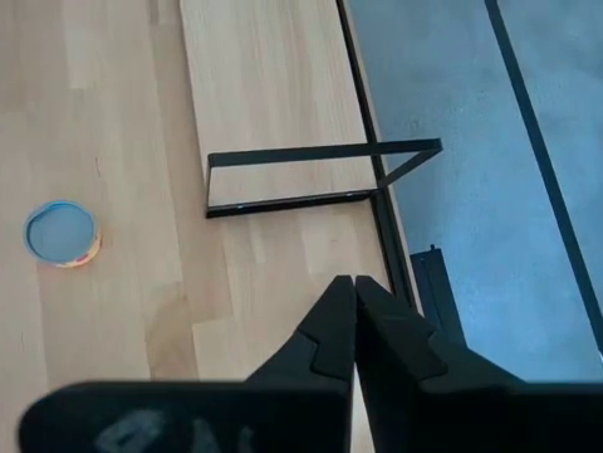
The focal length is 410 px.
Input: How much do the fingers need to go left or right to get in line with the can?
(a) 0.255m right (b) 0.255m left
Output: b
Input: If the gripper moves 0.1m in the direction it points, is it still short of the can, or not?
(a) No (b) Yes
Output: b
